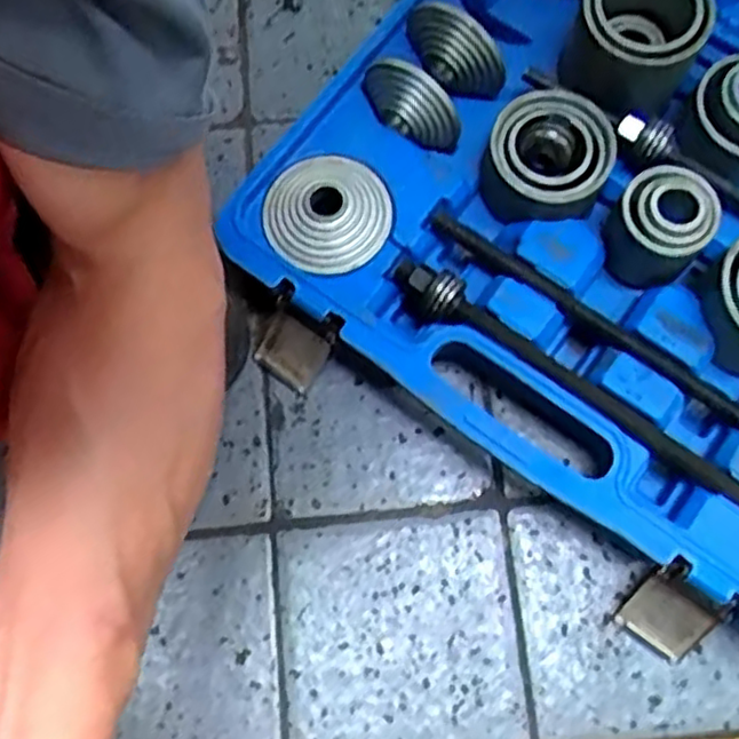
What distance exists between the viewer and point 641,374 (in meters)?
0.510

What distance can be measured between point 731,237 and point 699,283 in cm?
3.6

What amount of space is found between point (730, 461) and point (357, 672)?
0.898 ft

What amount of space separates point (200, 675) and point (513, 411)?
272 mm

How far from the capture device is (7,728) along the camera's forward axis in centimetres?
28.9

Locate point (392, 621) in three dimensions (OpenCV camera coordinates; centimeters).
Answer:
(1.5, 16.4, 50.8)

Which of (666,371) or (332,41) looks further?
(332,41)

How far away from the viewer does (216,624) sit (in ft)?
1.677

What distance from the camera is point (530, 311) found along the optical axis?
1.722ft

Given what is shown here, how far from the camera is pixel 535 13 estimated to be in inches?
22.48

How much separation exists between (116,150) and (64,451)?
12.5 centimetres

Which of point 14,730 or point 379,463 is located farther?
point 379,463

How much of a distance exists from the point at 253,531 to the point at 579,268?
0.286 metres

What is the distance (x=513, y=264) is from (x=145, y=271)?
0.282 m

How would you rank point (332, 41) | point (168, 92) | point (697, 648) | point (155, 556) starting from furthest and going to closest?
point (332, 41) > point (697, 648) > point (155, 556) > point (168, 92)

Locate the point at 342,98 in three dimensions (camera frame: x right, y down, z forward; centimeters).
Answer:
(-1.9, -19.4, 55.9)

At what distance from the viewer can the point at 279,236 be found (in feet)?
1.744

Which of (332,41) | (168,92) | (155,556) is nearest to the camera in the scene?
(168,92)

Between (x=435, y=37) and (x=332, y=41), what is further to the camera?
(x=332, y=41)

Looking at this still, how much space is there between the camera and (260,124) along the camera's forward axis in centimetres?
60.7

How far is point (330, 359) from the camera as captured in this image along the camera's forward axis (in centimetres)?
55.4

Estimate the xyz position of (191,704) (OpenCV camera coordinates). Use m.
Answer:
(-0.113, 0.213, 0.497)

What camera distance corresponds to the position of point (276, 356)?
55.7cm
